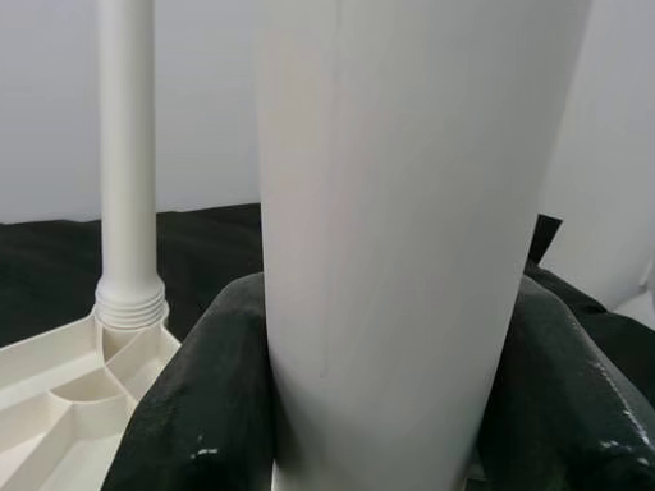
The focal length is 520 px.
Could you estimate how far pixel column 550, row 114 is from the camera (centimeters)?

approx. 5.5 centimeters

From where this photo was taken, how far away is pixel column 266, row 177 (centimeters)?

approx. 6.1 centimeters

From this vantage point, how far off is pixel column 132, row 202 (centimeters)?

approx. 31.6 centimeters

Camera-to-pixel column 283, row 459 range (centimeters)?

approx. 7.5 centimeters

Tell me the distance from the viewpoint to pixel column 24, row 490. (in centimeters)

approx. 28.3 centimeters

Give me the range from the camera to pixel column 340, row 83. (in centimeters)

approx. 5.3 centimeters

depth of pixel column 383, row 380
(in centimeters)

approx. 6.0 centimeters

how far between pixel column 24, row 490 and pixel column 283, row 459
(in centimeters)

approx. 28.3 centimeters

